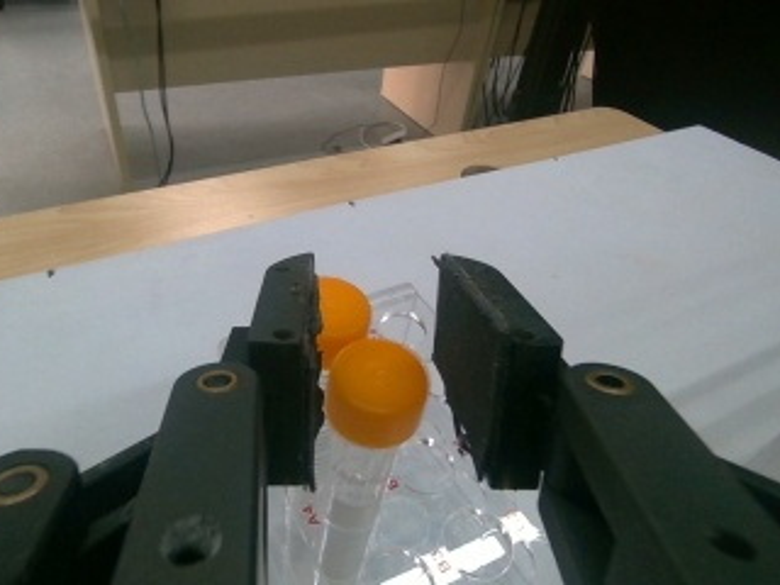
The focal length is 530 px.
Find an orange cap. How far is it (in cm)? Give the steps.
Location: (376, 396)
Edges: (363, 445), (389, 341)
Span in the image = √((389 - 363)² + (445 - 341)²) = 107 px
Physical span ≈ 1.9 cm
Depth = focal length · physical span / span in the image = 530 · 1.9 / 107 = 9.4 cm
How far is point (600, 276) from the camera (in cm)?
33.2
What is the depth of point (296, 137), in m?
1.948
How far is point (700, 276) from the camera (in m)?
0.338
